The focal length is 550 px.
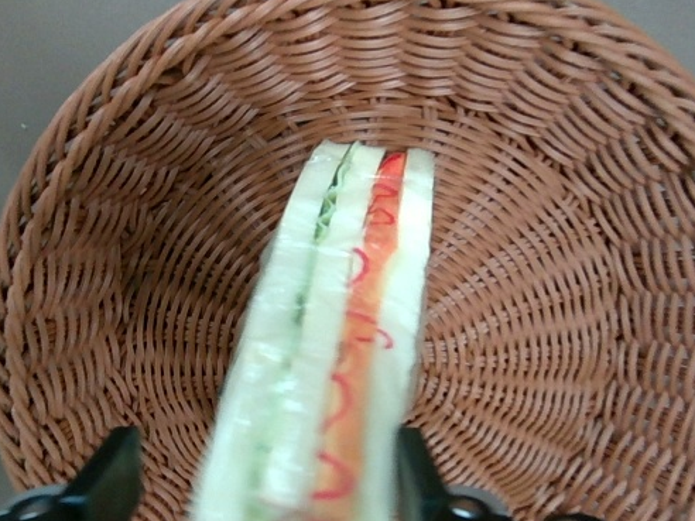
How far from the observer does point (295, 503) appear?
0.430 ft

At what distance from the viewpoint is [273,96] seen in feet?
0.693

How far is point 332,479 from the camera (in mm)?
136

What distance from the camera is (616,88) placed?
19.0 centimetres

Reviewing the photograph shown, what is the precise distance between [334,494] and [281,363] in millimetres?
38

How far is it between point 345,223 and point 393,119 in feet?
0.201

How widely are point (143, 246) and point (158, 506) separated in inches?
4.58

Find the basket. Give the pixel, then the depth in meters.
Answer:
[69,278], 0.206 meters

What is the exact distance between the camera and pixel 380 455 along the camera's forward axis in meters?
0.145

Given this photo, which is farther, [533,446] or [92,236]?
[533,446]

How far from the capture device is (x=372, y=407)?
151 millimetres

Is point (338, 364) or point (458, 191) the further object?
point (458, 191)

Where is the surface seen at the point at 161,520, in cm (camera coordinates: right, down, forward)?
(-8.3, 11.6, 23.6)

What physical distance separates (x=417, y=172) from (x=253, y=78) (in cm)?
7.0

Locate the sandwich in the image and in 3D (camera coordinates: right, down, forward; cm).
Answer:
(329,376), at (-0.5, 3.2, 15.2)

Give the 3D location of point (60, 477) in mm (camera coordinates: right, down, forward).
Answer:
(-114, 86, 207)

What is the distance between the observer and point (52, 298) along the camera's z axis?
0.202 metres

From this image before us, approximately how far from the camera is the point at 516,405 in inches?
9.85
